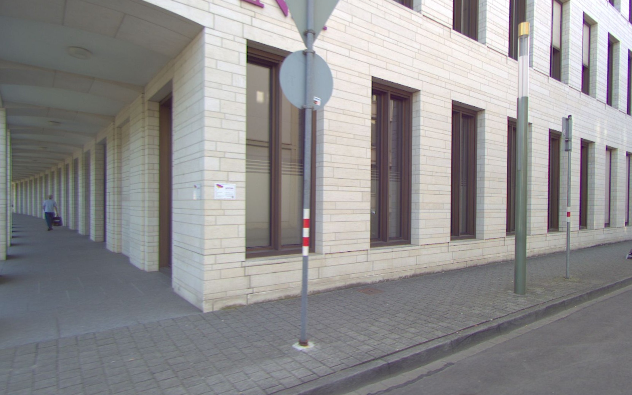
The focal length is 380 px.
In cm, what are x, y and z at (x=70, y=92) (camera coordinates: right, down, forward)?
(-560, -230, 899)

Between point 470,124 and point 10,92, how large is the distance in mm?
10797

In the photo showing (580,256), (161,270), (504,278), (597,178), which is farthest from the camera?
(597,178)

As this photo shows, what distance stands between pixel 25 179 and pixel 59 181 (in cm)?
2175

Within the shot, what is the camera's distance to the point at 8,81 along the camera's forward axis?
775cm

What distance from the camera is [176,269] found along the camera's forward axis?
5.91 m

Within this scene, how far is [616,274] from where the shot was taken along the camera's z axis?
302 inches

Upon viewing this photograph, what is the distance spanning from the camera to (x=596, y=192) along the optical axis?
524 inches

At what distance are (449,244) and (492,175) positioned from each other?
2.36 meters

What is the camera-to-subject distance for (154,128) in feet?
26.4

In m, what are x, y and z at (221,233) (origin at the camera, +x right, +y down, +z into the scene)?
(-1.27, 0.48, 5.17)

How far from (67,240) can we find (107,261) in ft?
21.0

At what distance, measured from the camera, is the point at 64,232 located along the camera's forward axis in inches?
678

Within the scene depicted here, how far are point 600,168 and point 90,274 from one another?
16.5 m

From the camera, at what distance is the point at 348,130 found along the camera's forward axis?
6437 mm

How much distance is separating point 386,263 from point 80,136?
12.8m

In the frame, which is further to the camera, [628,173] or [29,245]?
[628,173]

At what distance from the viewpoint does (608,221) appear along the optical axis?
47.4 feet

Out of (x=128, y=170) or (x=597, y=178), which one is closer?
(x=128, y=170)

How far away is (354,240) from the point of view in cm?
653

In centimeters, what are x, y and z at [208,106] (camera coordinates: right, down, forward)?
(-141, -115, 507)

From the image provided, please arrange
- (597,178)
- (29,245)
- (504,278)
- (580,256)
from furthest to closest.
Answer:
(597,178), (29,245), (580,256), (504,278)

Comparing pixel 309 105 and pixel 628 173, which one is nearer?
pixel 309 105
